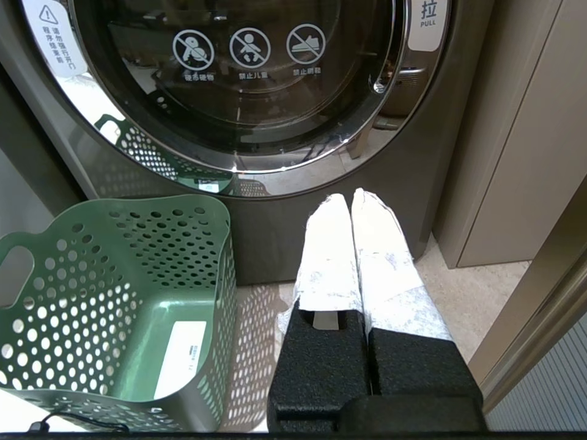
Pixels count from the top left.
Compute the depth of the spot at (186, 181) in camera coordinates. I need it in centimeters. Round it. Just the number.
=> 65
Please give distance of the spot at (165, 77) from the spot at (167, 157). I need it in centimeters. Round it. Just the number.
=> 12
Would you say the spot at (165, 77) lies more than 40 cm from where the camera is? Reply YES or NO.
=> YES
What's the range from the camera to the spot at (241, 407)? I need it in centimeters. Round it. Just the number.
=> 72
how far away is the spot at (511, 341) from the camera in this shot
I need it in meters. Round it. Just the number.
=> 0.46
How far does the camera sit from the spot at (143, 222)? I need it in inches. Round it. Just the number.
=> 28
